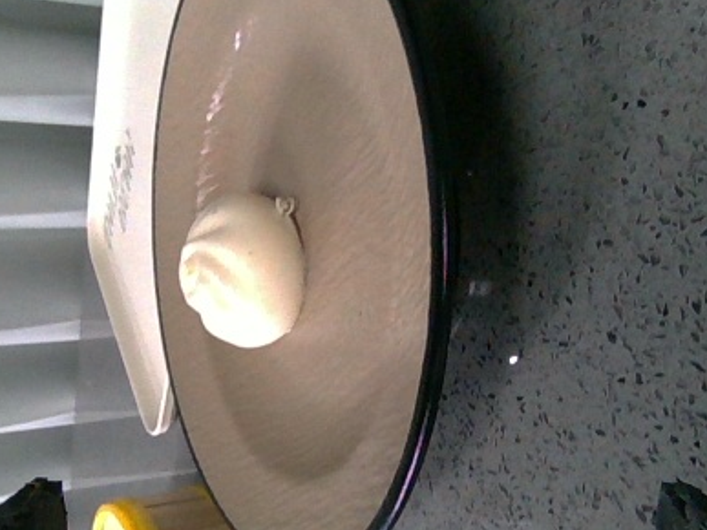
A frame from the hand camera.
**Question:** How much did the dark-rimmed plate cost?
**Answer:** Can't tell from a photo

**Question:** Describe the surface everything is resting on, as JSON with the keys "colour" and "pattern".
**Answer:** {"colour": "grey", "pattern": "dark speckles"}

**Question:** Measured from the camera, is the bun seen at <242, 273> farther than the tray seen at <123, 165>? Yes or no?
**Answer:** No

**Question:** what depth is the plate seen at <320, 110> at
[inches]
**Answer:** Roughly 9.9 inches

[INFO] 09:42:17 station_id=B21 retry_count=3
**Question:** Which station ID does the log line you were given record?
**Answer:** The log line records station ID B21.

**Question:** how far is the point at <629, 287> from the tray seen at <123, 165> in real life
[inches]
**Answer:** Roughly 19.2 inches

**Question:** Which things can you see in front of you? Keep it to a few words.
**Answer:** Bun-like item, plate, white tray, yellow-topped object

